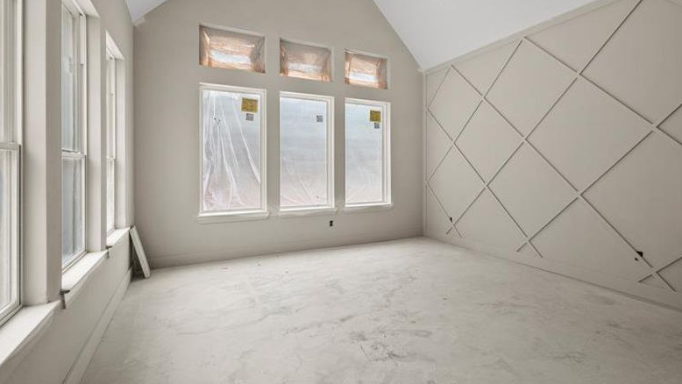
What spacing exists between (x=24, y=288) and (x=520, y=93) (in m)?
4.23

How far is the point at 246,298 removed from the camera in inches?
118

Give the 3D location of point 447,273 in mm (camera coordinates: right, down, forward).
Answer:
(1101, 823, 3520)

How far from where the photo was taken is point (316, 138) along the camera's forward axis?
15.3ft

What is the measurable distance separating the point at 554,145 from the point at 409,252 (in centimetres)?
206

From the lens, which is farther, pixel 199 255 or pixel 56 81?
pixel 199 255

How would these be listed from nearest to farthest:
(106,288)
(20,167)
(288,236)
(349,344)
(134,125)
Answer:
1. (20,167)
2. (349,344)
3. (106,288)
4. (134,125)
5. (288,236)

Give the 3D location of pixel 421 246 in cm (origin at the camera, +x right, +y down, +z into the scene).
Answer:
(111, 73, 470)

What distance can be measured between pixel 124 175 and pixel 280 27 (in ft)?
8.07

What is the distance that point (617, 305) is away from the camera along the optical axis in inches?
105

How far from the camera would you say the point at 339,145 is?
4.69 metres

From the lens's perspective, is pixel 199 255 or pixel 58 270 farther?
pixel 199 255

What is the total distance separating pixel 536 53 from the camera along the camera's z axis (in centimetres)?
351

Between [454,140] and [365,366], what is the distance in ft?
11.5

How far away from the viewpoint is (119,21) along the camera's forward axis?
2.99 meters

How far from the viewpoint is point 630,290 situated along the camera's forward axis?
9.46 feet

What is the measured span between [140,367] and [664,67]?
13.7ft

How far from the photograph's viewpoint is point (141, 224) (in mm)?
3862

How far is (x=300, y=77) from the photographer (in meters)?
4.46

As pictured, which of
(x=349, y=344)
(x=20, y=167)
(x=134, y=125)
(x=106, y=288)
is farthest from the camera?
(x=134, y=125)

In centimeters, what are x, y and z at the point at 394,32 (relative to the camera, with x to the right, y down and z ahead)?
(82, -237, 496)

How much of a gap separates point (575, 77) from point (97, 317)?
434 centimetres

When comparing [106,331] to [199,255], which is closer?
[106,331]
